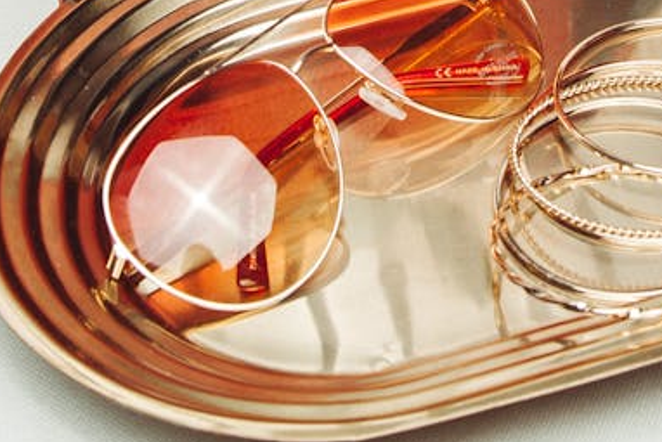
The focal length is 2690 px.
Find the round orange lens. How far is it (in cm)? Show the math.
Location: (227, 189)
Edges: (146, 295), (300, 80)
Apparent size = sqrt((300 - 146)^2 + (295 - 80)^2) = 264 px
Physical size ≈ 6.8 cm
Distance from the camera = focal length * physical size / apparent size = 2690 * 6.8 / 264 = 69.3 cm
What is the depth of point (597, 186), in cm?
69.8
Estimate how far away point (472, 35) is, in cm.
73.4
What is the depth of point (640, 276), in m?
0.677
